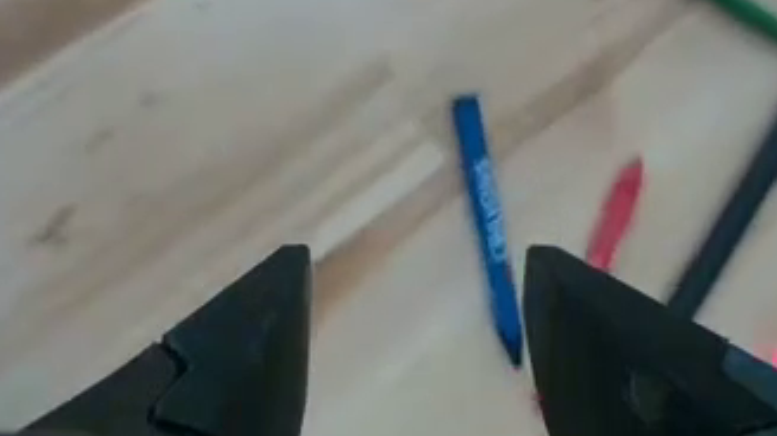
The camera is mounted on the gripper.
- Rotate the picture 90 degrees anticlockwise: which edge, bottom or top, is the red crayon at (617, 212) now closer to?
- Top.
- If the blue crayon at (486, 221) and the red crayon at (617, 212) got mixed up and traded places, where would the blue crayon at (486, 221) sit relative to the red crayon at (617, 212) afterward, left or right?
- Right.
